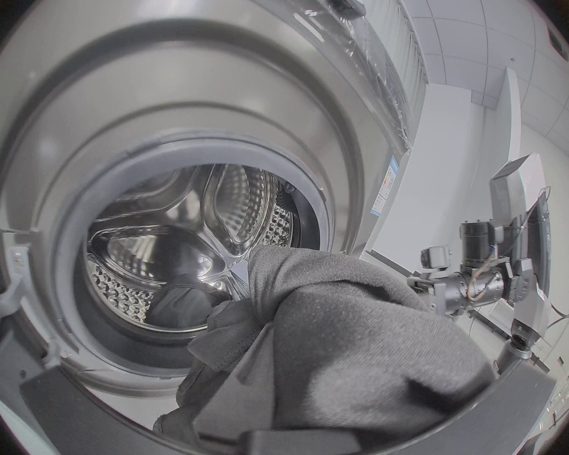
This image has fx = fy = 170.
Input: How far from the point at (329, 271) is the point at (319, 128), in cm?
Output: Straight line: 13.4 cm.
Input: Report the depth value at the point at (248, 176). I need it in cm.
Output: It's about 46.1 cm away.
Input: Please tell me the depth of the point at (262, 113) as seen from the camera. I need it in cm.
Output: I'd say 11.1 cm.
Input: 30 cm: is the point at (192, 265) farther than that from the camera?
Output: Yes.
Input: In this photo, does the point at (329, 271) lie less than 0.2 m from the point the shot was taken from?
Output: Yes.
